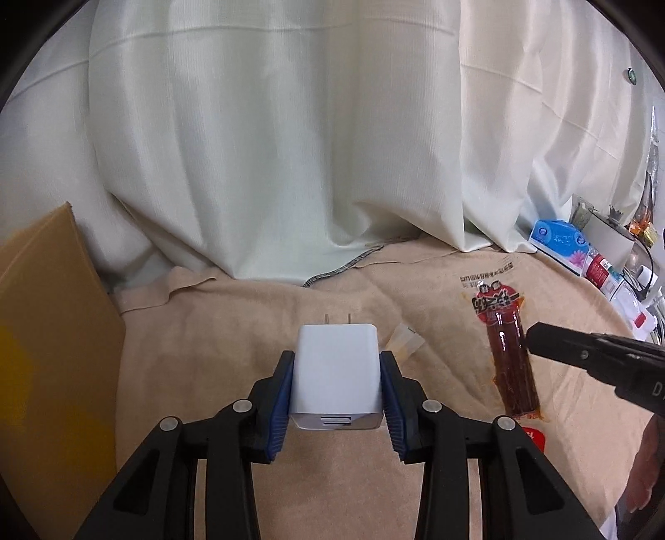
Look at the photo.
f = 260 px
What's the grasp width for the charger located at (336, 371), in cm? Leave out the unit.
3.7
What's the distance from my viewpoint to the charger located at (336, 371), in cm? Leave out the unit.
10.3
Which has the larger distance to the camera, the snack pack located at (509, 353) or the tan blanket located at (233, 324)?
tan blanket
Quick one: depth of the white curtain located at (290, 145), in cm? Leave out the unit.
24.4
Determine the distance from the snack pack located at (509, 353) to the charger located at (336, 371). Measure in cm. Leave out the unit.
10.2
